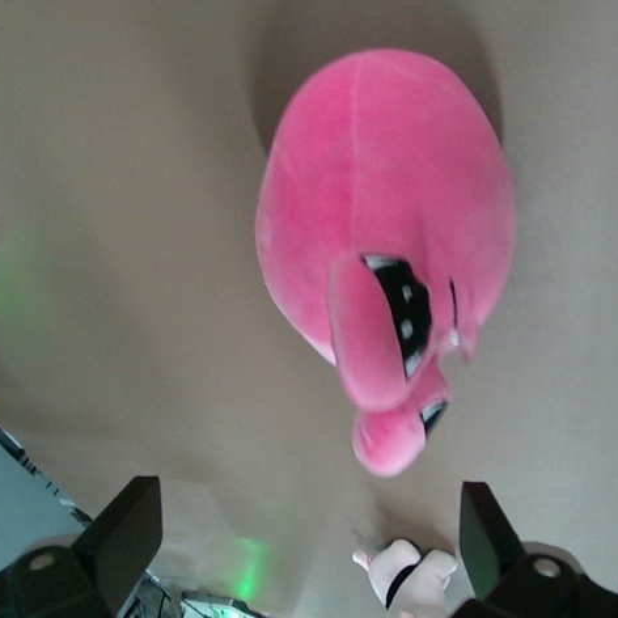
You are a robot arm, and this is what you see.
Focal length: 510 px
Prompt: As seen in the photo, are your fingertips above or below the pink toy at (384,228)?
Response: Below

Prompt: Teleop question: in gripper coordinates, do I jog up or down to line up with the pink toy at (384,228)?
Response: Up

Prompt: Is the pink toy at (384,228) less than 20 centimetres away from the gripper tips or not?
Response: Yes

